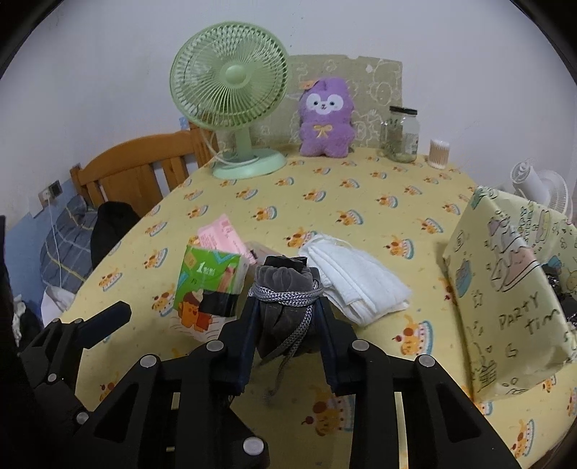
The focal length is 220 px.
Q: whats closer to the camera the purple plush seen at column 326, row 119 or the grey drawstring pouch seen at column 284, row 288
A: grey drawstring pouch
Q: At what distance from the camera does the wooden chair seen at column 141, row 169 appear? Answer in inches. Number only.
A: 27.0
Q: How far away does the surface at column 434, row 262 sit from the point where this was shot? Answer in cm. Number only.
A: 20.7
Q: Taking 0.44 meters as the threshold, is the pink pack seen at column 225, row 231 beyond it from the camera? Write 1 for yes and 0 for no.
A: 0
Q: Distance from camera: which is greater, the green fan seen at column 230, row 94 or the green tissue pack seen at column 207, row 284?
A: green fan
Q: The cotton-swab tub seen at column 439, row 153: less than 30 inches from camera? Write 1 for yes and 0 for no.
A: 1
